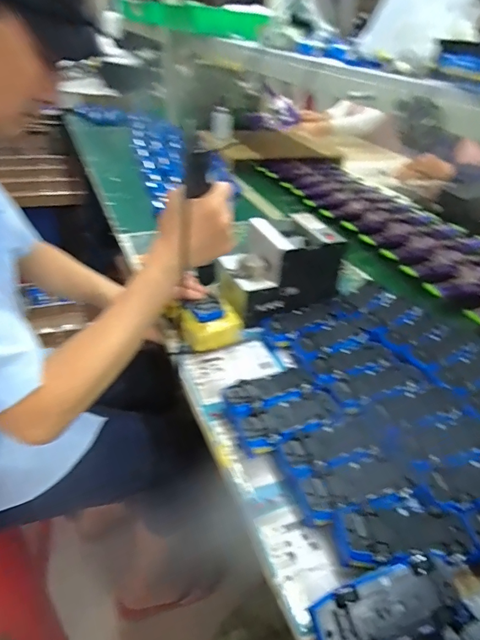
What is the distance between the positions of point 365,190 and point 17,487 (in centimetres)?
117.0

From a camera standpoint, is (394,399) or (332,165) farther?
(332,165)

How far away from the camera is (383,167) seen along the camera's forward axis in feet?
5.331

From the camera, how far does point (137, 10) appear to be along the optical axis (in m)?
2.109

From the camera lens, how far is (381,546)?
0.403m

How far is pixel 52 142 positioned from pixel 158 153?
43.41 inches

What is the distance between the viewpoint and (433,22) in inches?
31.62

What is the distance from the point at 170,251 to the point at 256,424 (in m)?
0.238

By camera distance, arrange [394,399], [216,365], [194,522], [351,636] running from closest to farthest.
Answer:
[351,636] → [394,399] → [216,365] → [194,522]

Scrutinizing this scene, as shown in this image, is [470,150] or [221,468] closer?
[221,468]

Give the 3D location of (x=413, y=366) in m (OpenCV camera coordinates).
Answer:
(0.252, 0.068, 0.628)

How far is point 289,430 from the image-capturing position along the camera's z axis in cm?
51.7

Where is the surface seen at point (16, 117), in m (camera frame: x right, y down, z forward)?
(-0.270, -0.245, 0.521)

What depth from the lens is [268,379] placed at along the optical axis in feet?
1.951

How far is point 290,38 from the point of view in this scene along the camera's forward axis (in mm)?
1164

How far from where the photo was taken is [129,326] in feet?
1.673

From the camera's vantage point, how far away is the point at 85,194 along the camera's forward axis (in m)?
1.816

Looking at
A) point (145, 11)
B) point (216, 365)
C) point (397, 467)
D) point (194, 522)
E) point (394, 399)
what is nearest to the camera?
point (397, 467)

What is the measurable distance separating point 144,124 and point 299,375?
5.027ft

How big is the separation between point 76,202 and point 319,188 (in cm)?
107.8

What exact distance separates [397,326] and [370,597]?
0.433 m

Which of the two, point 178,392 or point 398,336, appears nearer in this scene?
point 398,336

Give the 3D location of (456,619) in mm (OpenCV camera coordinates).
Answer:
(185, 256, 369)
